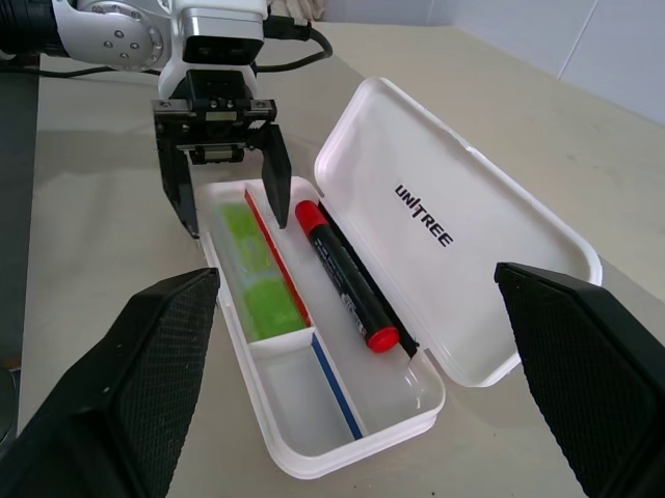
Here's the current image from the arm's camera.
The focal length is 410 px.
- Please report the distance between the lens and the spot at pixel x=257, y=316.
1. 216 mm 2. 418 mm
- 1
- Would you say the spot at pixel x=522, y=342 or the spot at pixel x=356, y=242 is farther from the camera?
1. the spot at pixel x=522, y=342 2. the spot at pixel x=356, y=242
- 2
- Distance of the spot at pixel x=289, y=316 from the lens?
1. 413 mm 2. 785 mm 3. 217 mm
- 3
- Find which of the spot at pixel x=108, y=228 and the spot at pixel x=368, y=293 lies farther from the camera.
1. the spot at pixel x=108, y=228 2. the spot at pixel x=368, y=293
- 1
